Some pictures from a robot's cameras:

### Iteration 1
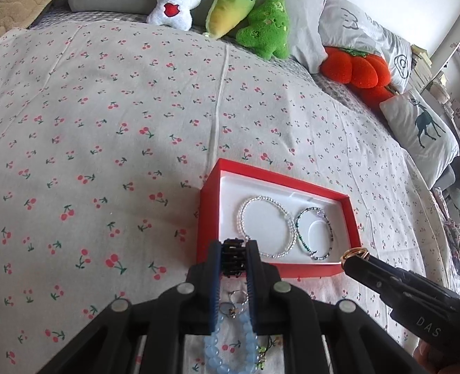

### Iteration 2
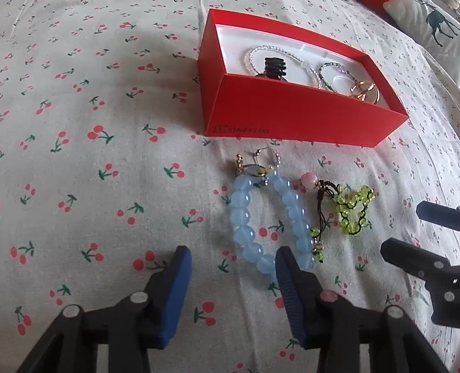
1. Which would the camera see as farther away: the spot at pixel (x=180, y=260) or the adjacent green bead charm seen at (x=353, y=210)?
adjacent green bead charm seen at (x=353, y=210)
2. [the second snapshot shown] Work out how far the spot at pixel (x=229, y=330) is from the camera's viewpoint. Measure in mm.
104
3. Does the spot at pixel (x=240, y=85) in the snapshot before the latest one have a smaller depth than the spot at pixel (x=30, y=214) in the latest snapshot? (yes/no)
no
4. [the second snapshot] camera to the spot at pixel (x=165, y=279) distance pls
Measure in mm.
86
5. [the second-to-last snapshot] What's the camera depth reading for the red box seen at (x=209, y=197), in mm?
188
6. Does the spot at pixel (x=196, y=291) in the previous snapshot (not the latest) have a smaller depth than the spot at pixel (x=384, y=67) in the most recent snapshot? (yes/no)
yes
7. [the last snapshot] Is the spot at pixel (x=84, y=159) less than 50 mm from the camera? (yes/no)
no
